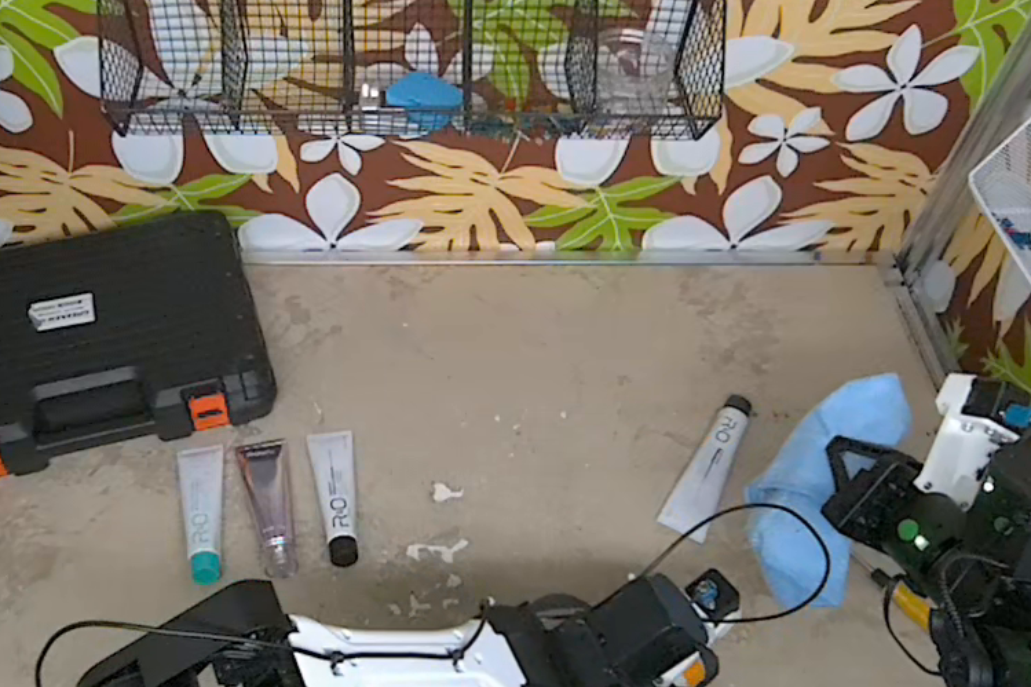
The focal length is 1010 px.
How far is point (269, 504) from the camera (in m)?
1.015
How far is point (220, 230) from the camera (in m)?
1.164
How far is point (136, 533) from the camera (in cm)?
100.4
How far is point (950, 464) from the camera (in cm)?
70.2
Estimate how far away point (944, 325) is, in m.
1.226
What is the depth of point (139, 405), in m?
1.021
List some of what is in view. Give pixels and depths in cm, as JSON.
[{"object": "black tool case orange latches", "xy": [24, 354], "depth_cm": 105.9}, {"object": "black wire basket", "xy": [234, 28], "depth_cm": 99.2}, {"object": "blue object in basket", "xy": [427, 99], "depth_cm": 96.4}]
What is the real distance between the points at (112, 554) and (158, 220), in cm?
41.9
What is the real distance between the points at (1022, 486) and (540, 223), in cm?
71.8
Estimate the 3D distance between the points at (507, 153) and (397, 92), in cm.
23.3
